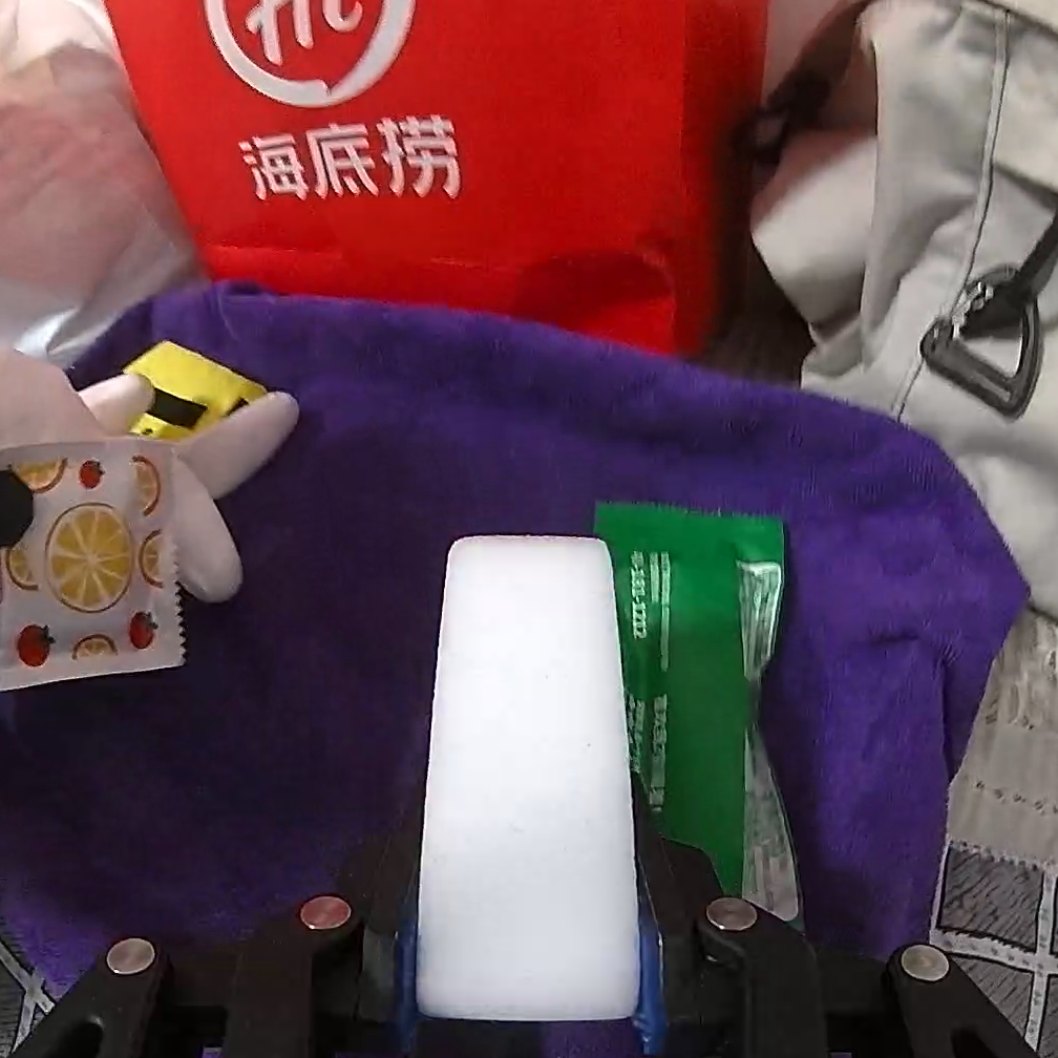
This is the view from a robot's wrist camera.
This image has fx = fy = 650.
How wide should I open the fingers to get around the white sponge?
0.03 m

From the camera's point of view, is the white sponge or the fruit-print sachet farther away?
the fruit-print sachet

Please tell me the depth of the purple towel near (191, 800) as seen from the camera.
0.15 m

